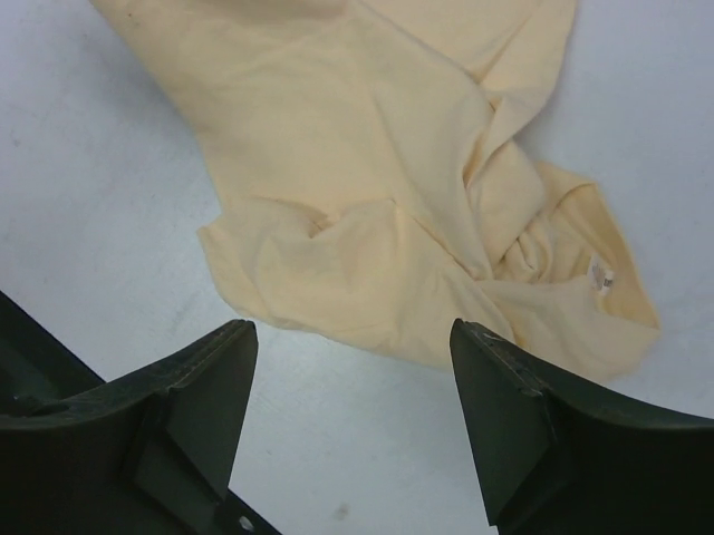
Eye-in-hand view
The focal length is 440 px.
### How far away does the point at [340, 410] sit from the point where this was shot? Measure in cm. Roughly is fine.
About 40cm from the camera.

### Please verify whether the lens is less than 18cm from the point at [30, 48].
No.

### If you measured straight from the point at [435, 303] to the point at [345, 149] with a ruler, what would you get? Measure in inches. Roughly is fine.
roughly 6in

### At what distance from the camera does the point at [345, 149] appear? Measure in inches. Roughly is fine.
Maybe 15in.

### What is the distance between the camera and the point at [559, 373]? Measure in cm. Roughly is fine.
Its depth is about 9cm.

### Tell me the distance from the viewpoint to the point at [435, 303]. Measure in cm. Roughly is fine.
Maybe 33cm.

